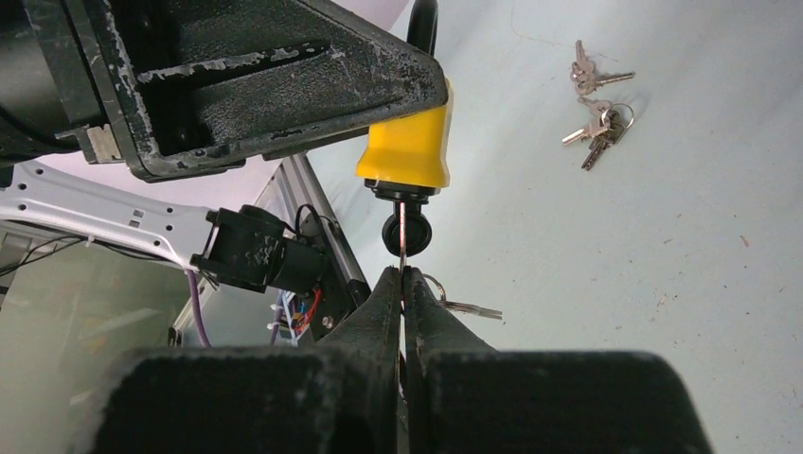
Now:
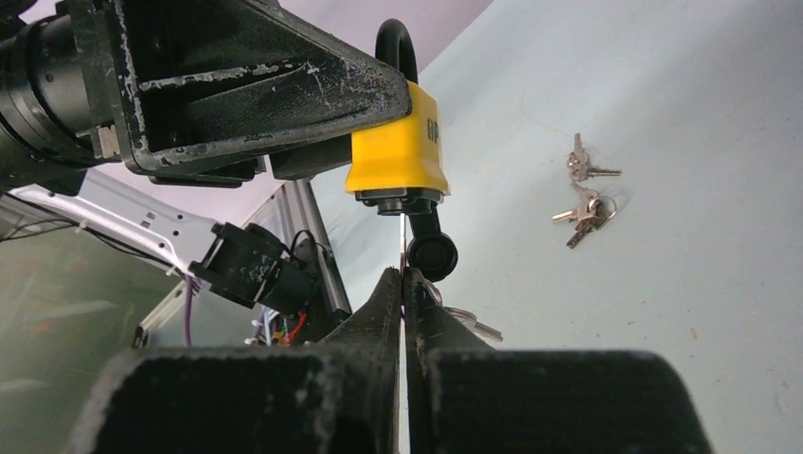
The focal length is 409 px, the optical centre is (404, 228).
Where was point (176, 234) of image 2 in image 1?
[170, 228]
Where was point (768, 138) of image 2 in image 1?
out of view
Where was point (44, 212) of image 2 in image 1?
[48, 231]
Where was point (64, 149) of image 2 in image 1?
moved
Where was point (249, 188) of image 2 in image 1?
[246, 171]
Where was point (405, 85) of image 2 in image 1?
moved
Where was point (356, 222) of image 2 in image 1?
[357, 188]
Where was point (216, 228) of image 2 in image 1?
[210, 216]
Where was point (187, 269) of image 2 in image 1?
[189, 263]
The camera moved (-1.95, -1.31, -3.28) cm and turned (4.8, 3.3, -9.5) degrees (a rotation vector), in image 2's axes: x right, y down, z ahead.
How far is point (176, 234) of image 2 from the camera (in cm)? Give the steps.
In image 1: (170, 228)
Lens distortion: small
Corrected for the turn = (170, 228) rotated by (-4.8, -3.3, 9.5) degrees = (138, 221)
Parallax in x = 138 - 176 = -38 px
Pixels from centre = 138 - 404 = -266 px
Depth = (focal length × move right - pixels from centre × move ahead) / parallax = (409 × (-1.95) - (-266) × (-3.28)) / (-38) = (-797.55 - 872.48) / (-38) = -1670.03 / (-38) = 43.9 cm
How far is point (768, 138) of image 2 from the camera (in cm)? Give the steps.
In image 1: out of view, so can't triangulate
Depth ≈ 29.6 cm
